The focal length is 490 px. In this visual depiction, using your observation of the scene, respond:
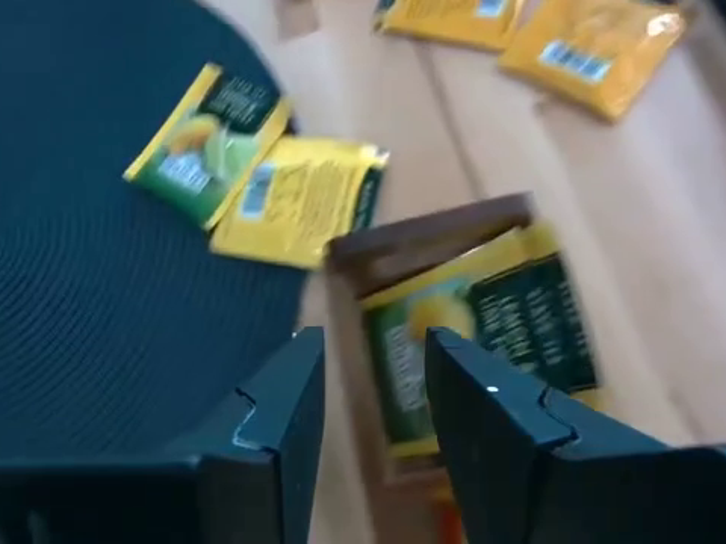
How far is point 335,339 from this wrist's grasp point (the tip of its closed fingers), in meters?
0.112

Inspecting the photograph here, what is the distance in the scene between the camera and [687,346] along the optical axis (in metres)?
0.202

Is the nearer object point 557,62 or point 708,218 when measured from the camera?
point 708,218

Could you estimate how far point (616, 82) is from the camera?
234mm

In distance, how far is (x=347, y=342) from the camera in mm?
219

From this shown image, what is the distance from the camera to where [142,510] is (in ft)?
0.108

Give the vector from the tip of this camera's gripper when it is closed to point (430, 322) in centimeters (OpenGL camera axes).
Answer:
(1.9, 0.0, -6.7)

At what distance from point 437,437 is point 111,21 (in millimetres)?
317

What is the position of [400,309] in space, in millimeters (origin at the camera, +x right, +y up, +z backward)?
(13, -13, -181)

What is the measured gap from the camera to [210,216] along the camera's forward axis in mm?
235

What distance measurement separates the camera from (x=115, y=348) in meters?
0.228

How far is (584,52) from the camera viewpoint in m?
0.241

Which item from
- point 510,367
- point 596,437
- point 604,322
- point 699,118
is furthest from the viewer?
point 699,118

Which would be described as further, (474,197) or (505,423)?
(474,197)

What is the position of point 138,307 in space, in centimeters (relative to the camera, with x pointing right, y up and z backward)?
(-10.9, -1.7, -23.2)

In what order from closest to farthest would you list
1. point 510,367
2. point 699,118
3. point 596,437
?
point 596,437 → point 510,367 → point 699,118

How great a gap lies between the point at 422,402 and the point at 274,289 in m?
0.089

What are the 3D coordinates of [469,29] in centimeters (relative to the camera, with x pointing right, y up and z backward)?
(5.5, 12.5, -25.5)

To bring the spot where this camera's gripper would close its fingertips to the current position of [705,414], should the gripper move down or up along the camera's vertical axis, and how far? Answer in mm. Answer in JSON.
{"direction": "down", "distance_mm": 37}

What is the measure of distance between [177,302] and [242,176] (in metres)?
0.069

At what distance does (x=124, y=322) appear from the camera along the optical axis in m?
0.231

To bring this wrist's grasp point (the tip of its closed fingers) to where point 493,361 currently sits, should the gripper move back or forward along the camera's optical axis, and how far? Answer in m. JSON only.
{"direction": "back", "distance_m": 0.022}

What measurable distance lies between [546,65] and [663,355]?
5.64 inches

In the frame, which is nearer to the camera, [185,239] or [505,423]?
[505,423]

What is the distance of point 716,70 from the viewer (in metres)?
0.236

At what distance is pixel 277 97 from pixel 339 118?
0.114 ft

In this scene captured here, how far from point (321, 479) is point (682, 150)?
8.48 inches
